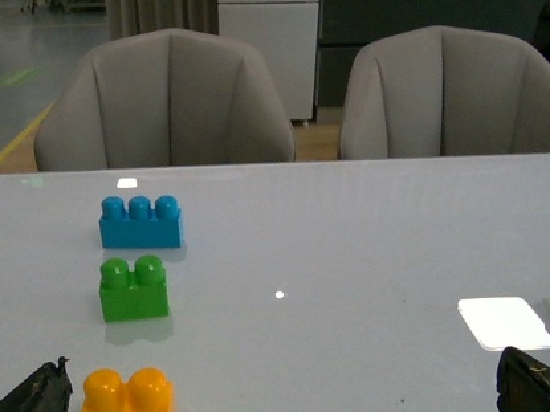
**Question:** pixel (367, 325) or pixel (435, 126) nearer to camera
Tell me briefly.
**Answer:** Pixel (367, 325), by the look of it.

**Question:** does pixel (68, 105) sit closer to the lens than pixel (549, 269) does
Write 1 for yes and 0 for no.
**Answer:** 0

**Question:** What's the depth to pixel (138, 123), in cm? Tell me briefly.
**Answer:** 105.9 centimetres or so.

